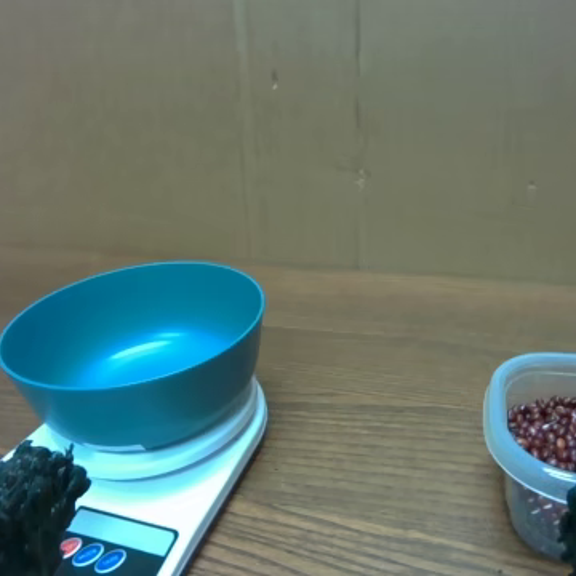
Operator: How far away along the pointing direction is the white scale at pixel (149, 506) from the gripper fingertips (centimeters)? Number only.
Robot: 14.6
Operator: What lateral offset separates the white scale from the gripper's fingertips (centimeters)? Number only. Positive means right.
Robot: -10.4
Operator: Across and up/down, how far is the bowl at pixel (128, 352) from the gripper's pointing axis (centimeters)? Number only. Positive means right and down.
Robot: (-15.8, 14.5)
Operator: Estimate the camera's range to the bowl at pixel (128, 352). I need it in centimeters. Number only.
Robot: 40.6
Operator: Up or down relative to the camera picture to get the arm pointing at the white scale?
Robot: down
